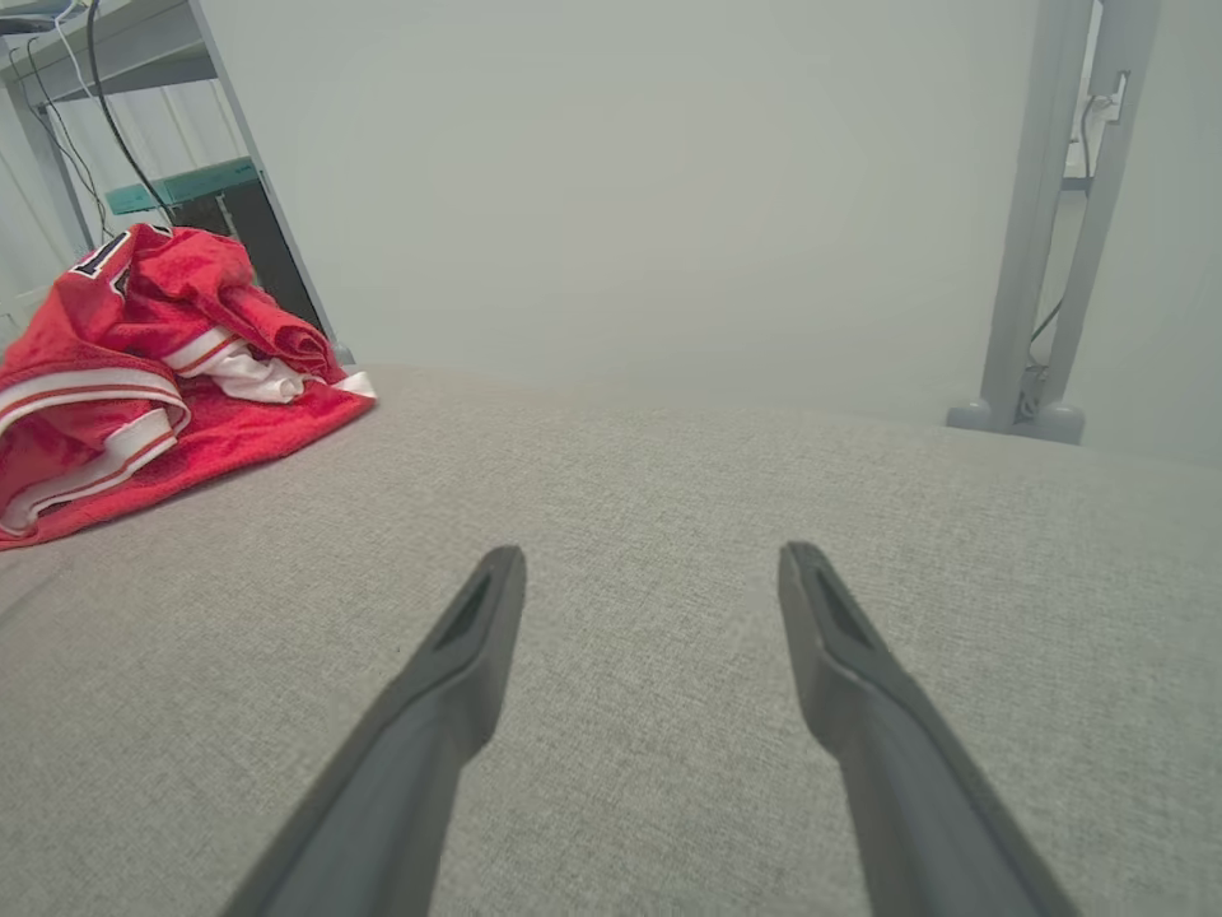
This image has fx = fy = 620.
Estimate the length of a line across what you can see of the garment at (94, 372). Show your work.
True size ≈ 12.4 cm
Endpoints: (52, 286), (158, 499)
Size in the image = sqrt((158 - 52)^2 + (499 - 286)^2) = 238 px
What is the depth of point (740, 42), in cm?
52.8
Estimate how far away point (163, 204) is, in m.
1.21
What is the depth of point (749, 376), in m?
0.69
